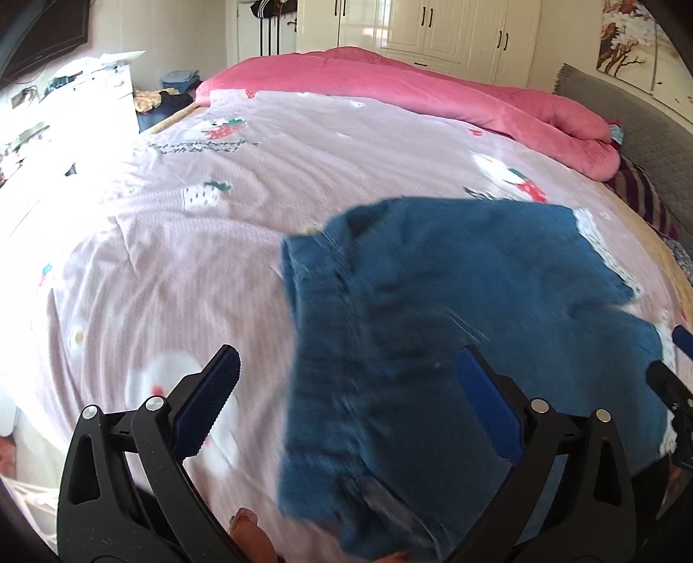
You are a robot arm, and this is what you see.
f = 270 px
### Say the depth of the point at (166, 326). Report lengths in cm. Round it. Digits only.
17

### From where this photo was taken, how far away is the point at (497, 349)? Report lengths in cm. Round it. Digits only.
17

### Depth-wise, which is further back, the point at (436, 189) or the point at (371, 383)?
point at (436, 189)

